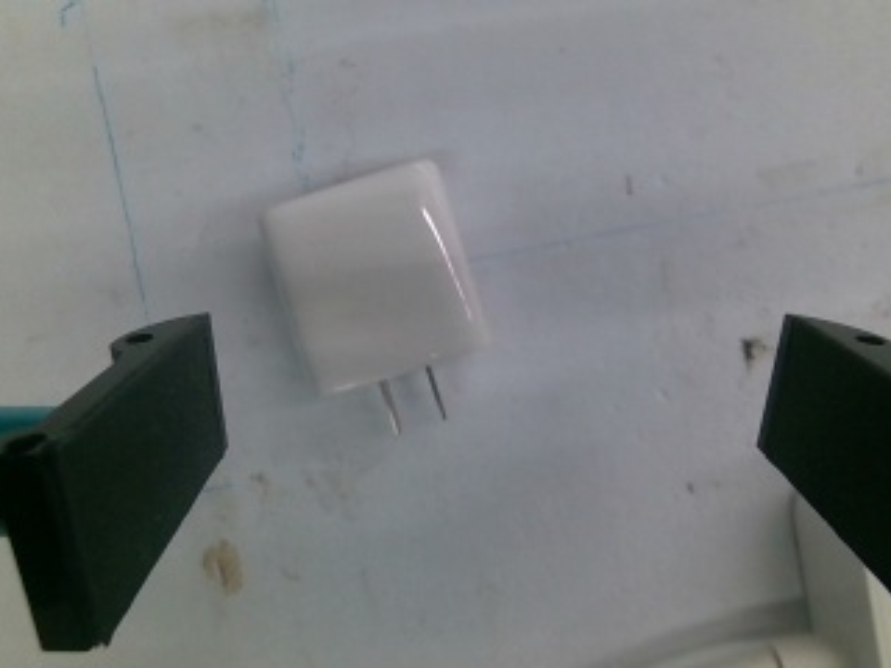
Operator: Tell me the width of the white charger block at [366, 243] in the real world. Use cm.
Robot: 4.5 cm
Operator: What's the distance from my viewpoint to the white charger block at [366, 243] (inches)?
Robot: 5.8 in
